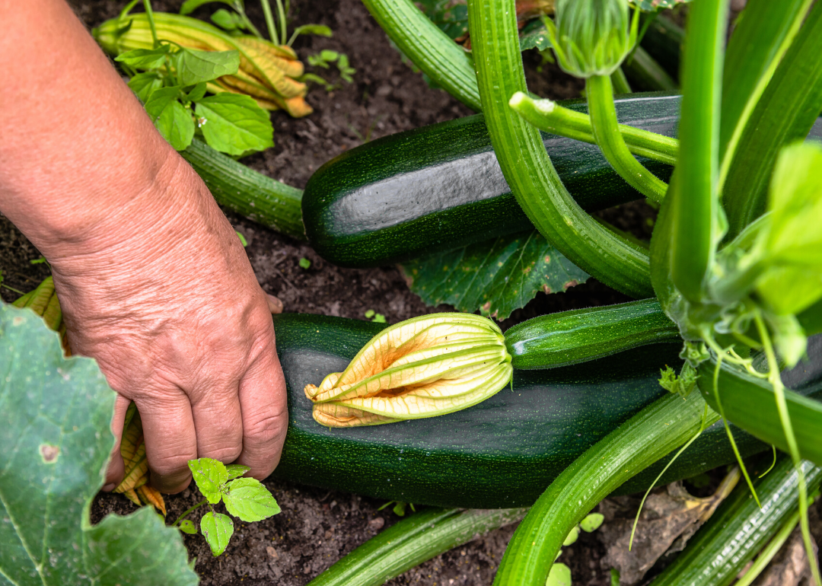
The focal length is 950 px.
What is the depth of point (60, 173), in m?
0.366
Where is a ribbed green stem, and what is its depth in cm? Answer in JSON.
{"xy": [597, 483], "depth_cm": 43.3}
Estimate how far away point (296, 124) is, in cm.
61.7
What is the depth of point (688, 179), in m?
0.315
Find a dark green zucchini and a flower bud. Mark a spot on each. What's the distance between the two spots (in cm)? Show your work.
Dark green zucchini: at (454, 186), depth ≈ 50.7 cm
Flower bud: at (415, 372), depth ≈ 43.1 cm
Offset in the image plane ≈ 9.5 cm
Depth offset = 50.7 − 43.1 = 7.6 cm
Distance = √(offset in the image plane² + depth offset²) = √(9.5² + 7.6²) = 12.2 cm
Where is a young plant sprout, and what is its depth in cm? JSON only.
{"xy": [231, 496], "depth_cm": 43.0}
